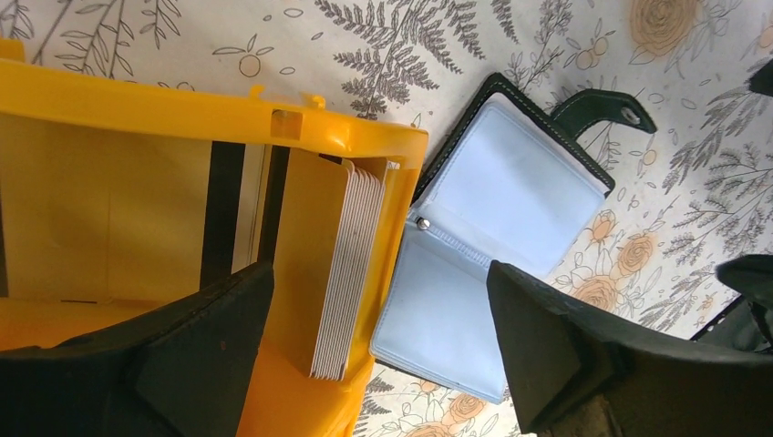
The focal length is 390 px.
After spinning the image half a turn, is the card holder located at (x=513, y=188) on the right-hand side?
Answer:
No
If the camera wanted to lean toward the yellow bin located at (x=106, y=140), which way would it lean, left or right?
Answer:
Left
